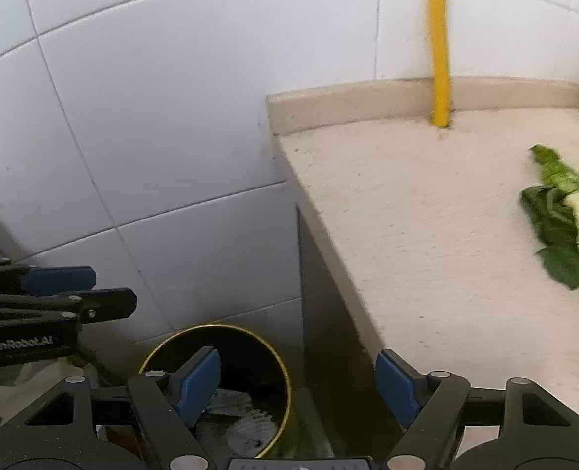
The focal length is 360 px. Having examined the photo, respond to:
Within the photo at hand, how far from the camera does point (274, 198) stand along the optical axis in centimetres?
45.0

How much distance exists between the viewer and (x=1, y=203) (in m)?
0.32

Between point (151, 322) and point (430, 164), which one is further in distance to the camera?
point (151, 322)

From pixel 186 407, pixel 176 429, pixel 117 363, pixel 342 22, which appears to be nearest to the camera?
pixel 176 429

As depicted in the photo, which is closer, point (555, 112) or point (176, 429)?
point (176, 429)

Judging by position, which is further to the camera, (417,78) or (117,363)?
(117,363)

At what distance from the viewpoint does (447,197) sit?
0.29m

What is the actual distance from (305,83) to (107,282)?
35.3 cm

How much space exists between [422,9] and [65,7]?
0.34 m

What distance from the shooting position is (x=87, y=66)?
0.899 ft

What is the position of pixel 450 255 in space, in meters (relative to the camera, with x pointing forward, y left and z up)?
(0.249, -0.116, -0.013)

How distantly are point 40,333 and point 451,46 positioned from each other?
45.8cm

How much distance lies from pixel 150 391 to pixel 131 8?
0.31 metres

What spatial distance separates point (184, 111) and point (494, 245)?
0.993 ft

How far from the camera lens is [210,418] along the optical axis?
0.60m

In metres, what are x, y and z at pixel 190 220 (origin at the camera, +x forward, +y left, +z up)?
(0.434, 0.119, 0.019)

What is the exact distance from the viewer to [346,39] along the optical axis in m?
0.33

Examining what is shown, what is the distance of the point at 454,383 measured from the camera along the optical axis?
0.08m

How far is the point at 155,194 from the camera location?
0.39 m

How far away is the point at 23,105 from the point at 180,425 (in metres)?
0.35

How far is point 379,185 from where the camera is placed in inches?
12.09

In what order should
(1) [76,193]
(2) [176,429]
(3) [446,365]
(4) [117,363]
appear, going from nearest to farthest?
(2) [176,429]
(3) [446,365]
(1) [76,193]
(4) [117,363]

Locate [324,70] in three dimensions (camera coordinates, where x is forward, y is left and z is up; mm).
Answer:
(353, -34, 170)
